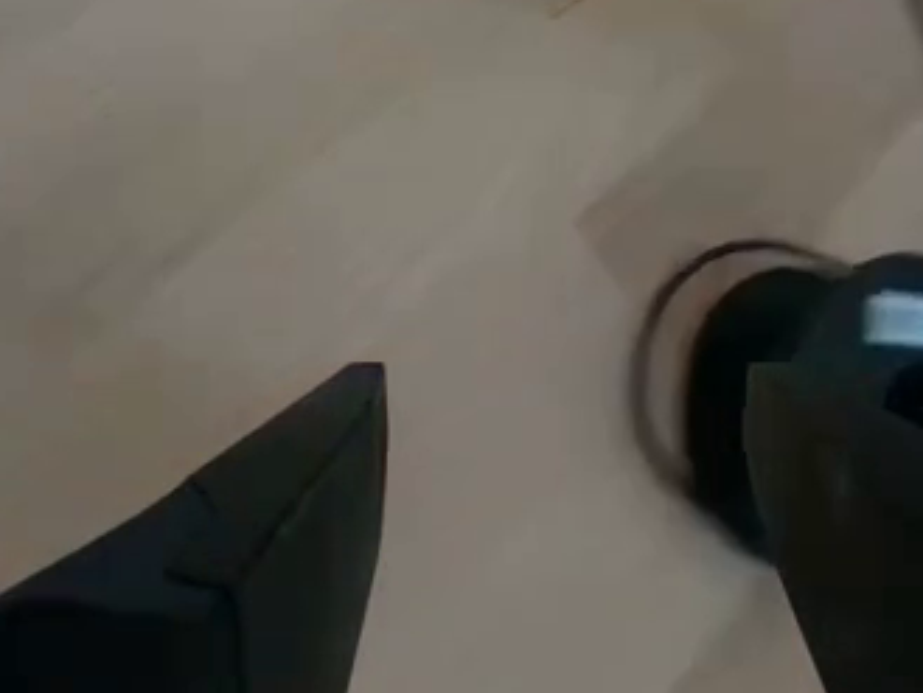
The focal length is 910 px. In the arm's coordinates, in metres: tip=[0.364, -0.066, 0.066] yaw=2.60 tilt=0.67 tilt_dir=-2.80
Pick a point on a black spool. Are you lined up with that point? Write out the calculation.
Black spool: at (899, 332)
Where the gripper would land if it went straight down: (377, 400)
Gap right in the image ≈ 0.092 m
Gap up in the image ≈ 0.012 m
Image right, in the arm's axes = (cos(yaw), sin(yaw)) = (cos(2.60), sin(2.60)) = (-0.857, 0.516)
Image up, in the arm's axes = (-sin(yaw), cos(yaw)) = (-0.516, -0.857)
Move = gap right × image right + gap up × image up = 0.092 × (-0.857, 0.516) + 0.012 × (-0.516, -0.857) = (-0.085, 0.037) m
Target = tip + move = (0.364, -0.066) + (-0.085, 0.037) = (0.279, -0.029) m
Length of the move = √((-0.085)² + 0.037²) = 0.093 m
Lined up (within 0.02 m)? 0.093 ≥ 0.02, so no
